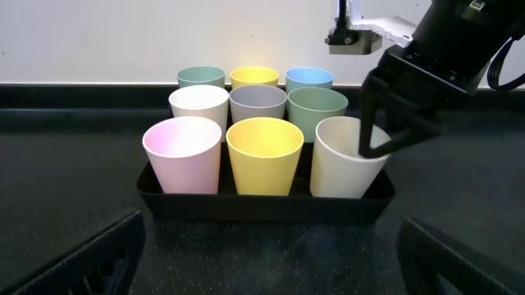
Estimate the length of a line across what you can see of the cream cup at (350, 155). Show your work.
Actual size ≈ 8.4 cm
Edge pixels: (347, 198), (354, 117)
Size in pixels = sqrt((354 - 347)^2 + (198 - 117)^2) = 81 px
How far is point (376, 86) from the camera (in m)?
0.202
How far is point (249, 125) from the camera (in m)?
0.280
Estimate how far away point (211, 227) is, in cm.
27.2
